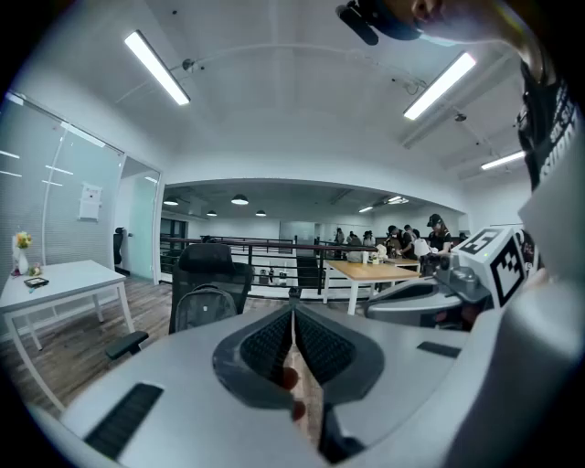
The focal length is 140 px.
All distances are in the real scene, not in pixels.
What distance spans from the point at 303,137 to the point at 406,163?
2402 millimetres

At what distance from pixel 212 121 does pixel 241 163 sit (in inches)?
56.38

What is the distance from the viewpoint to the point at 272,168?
2386mm

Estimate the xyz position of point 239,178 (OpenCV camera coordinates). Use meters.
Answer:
(-0.977, -1.068, 2.384)

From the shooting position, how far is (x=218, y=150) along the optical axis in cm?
235.8

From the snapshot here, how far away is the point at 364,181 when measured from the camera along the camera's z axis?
7.947 ft

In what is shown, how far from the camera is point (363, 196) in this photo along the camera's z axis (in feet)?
17.616

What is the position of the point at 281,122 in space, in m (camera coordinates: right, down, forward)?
(-0.222, -2.304, 2.320)

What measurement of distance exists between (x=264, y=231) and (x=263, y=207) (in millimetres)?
980

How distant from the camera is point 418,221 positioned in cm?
450.2

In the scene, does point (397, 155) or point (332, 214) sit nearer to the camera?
point (397, 155)

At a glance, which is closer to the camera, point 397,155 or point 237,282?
point 237,282

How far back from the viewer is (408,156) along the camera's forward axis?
7.784 ft

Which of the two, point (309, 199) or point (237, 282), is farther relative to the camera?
point (309, 199)

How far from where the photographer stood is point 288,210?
18.148 feet

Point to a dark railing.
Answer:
(266,244)

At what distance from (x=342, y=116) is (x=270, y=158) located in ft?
6.063

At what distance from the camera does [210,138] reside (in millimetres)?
2339
